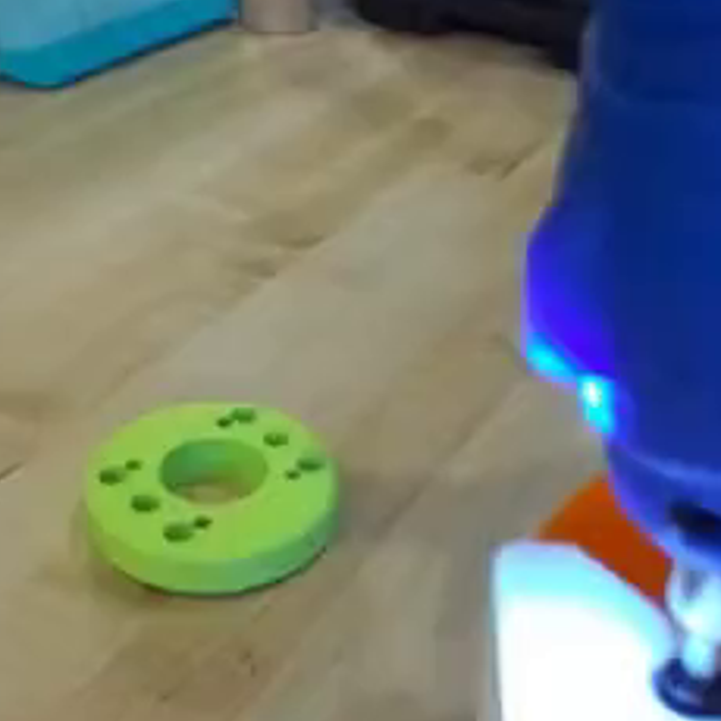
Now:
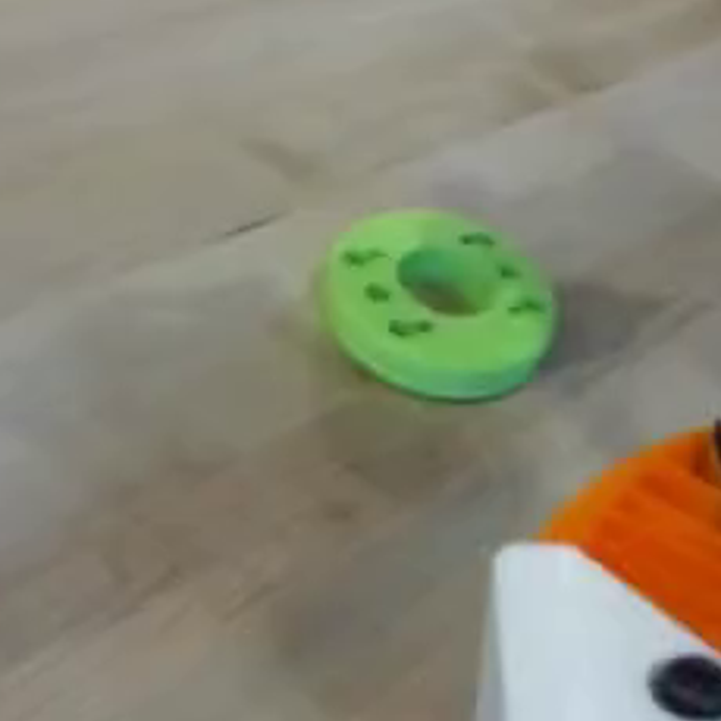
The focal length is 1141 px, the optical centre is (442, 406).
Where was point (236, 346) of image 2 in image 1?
[6, 610]
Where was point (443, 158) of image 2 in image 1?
[182, 350]
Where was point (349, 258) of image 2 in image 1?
[106, 479]
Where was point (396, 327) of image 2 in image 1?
[173, 532]
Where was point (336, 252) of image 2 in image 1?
[91, 477]
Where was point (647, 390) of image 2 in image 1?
[451, 511]
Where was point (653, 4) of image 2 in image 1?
[350, 149]
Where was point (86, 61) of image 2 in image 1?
out of view
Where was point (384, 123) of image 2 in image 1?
[112, 335]
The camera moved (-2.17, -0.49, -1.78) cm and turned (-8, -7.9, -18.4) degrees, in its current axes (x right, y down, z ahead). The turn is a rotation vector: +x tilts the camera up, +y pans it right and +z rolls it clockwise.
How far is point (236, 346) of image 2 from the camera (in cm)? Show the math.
Match in image 1: (6, 610)
Lens distortion: small
Corrected for the turn = (6, 610) rotated by (8, 7.9, 18.4) degrees = (164, 330)
Parallax in x = 164 − 236 = -72 px
Pixels from centre = 164 − 442 = -278 px
Depth = (focal length × move right − pixels from centre × move ahead) / parallax = (1141 × (-2.17) − (-278) × (-1.78)) / (-72) = (-2475.97 − 494.84) / (-72) = -2970.81 / (-72) = 41.3 cm
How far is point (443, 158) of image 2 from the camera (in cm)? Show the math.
Match in image 1: (182, 350)
Lens distortion: small
Corrected for the turn = (182, 350) rotated by (8, 7.9, 18.4) degrees = (394, 138)
Parallax in x = 394 − 443 = -49 px
Pixels from centre = 394 − 442 = -48 px
Depth = (focal length × move right − pixels from centre × move ahead) / parallax = (1141 × (-2.17) − (-48) × (-1.78)) / (-49) = (-2475.97 − 85.44) / (-49) = -2561.41 / (-49) = 52.3 cm
